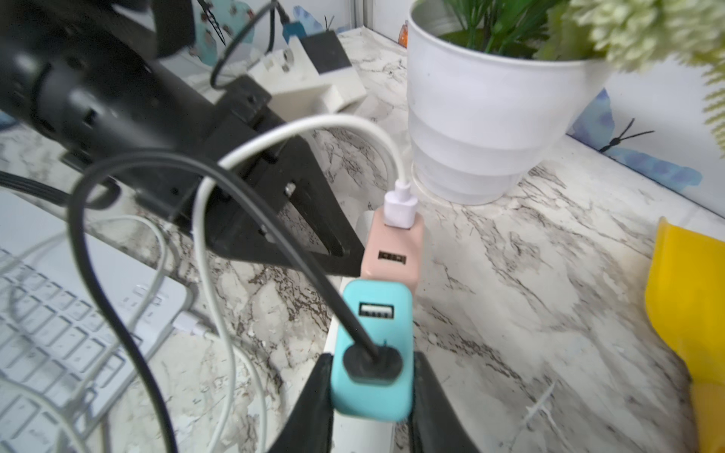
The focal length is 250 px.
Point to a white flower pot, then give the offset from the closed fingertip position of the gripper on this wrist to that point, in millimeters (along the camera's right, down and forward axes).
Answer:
(482, 117), offset (67, -108, 50)

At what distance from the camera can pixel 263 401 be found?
143 mm

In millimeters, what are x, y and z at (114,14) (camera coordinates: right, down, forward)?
(-91, -71, 92)

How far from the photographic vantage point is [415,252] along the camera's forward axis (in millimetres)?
118

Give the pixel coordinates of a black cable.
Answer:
(353, 333)

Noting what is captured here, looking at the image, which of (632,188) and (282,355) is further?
(632,188)

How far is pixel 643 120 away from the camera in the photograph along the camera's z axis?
0.833 ft

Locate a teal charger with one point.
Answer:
(395, 333)

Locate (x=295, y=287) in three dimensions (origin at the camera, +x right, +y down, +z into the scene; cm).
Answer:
(-5.0, 4.2, 18.3)

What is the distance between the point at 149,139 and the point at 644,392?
273mm

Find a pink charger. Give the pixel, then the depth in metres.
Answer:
(408,270), 0.113 metres

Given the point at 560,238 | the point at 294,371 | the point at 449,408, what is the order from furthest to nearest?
the point at 560,238
the point at 294,371
the point at 449,408

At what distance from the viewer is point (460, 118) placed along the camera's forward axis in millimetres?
152

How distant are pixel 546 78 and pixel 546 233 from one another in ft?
0.408

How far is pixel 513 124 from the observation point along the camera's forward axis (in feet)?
0.470

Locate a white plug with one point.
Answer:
(400, 208)

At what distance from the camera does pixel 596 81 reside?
12.6cm

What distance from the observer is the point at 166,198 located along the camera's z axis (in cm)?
9.8

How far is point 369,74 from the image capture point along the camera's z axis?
365 mm

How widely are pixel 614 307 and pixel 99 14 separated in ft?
0.988

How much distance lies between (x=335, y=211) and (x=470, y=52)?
10.1 centimetres

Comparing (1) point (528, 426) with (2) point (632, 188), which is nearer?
(1) point (528, 426)
